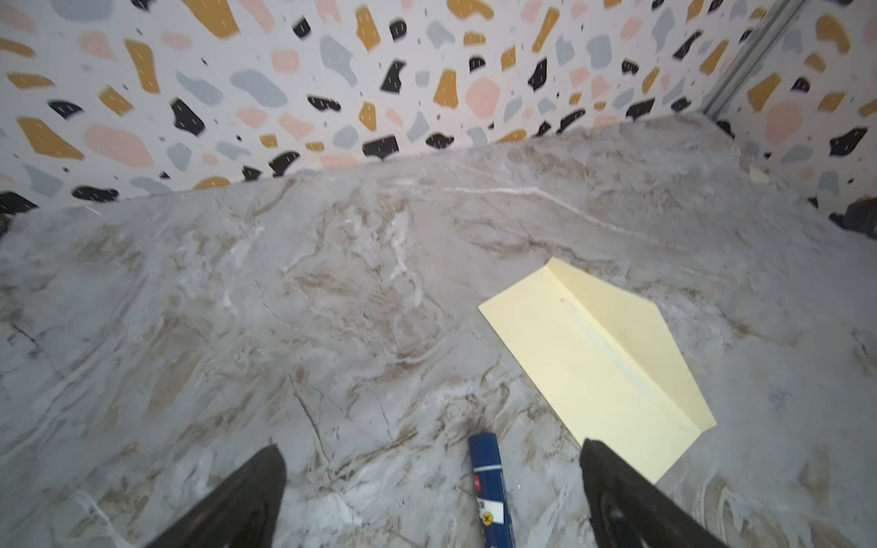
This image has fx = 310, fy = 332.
> A hand reaching in from which edge of the photo is less likely to knock the envelope, right or left?
left
> Which image direction, left or right, takes a centred tool away from the envelope?
left
